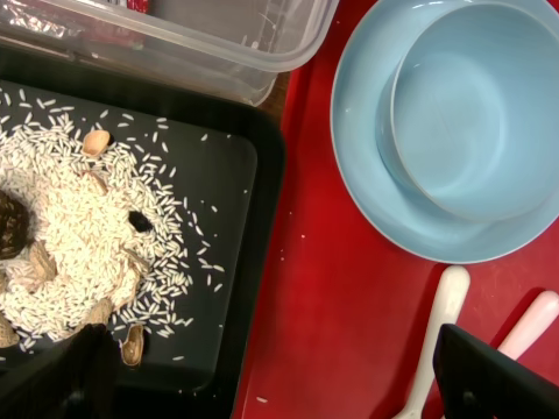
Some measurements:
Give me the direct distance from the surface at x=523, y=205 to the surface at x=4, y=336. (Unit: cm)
33.1 cm
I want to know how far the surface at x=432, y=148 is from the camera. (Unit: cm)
Around 25.4 cm.
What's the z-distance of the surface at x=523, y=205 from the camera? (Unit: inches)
Maybe 9.9 in.
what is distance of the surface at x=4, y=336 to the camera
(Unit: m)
It's 0.211 m away.
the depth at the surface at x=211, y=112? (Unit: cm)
20.8 cm or so.
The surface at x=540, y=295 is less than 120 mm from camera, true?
No.
